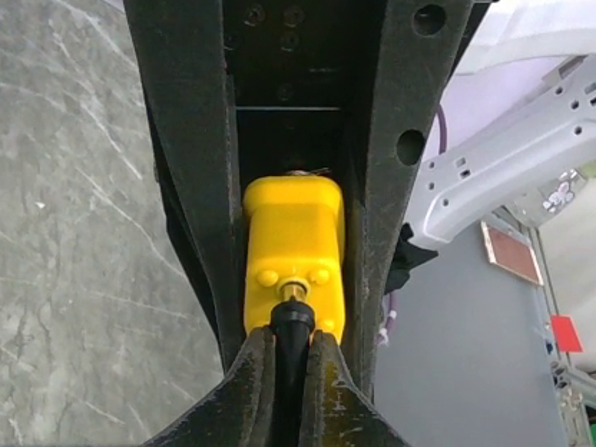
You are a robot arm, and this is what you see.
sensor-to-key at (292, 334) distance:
13.1 cm
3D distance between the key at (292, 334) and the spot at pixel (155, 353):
37.3 cm
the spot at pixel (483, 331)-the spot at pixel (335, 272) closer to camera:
The spot at pixel (335, 272)
